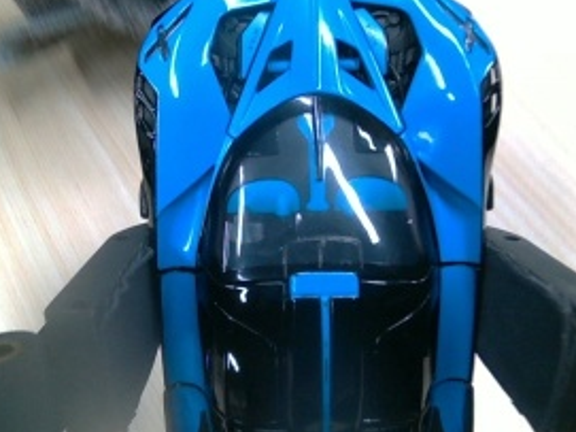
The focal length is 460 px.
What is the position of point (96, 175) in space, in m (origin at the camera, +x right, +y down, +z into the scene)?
(-0.081, -0.017, 0.192)

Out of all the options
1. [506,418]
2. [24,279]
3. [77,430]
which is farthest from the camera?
[24,279]

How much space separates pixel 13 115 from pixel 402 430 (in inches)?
8.28

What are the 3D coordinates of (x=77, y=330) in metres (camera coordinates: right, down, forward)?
(-0.029, 0.016, 0.061)

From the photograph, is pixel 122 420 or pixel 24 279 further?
pixel 24 279

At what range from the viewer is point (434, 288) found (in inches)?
3.03

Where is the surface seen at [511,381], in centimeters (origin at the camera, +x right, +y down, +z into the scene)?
(3.7, 2.7, 7.7)

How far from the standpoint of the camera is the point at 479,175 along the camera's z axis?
7.8 centimetres

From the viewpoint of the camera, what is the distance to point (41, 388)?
53 mm

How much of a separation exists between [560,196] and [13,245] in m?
0.217

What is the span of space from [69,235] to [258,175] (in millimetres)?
136

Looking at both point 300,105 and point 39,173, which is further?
point 39,173

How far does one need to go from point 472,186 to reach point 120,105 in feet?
0.564

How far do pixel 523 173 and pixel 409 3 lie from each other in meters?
0.132

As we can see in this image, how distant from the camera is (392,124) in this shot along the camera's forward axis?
7.7 cm

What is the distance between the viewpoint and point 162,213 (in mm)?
78

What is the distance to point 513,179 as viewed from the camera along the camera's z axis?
0.609 feet

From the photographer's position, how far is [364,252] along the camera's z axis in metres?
0.074

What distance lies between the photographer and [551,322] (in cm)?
6.8

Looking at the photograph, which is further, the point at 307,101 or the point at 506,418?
the point at 506,418

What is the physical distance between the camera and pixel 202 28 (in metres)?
0.077

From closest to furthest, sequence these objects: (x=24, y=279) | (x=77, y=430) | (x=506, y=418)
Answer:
(x=77, y=430)
(x=506, y=418)
(x=24, y=279)
